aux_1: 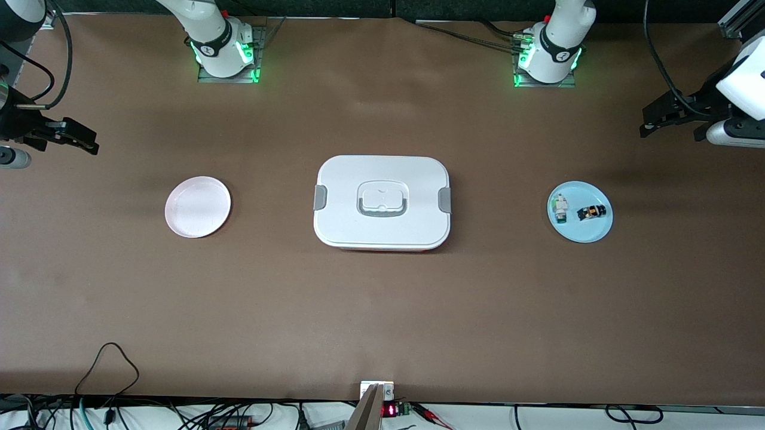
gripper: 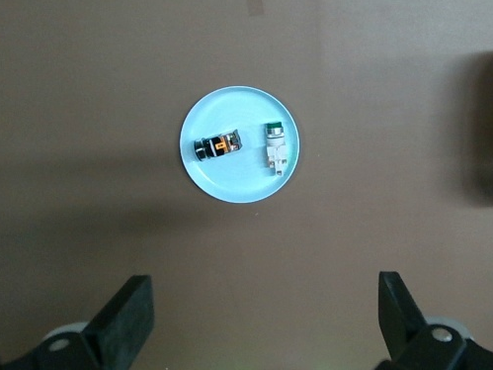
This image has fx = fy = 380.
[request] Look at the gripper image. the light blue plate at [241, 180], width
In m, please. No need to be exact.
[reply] 0.19 m
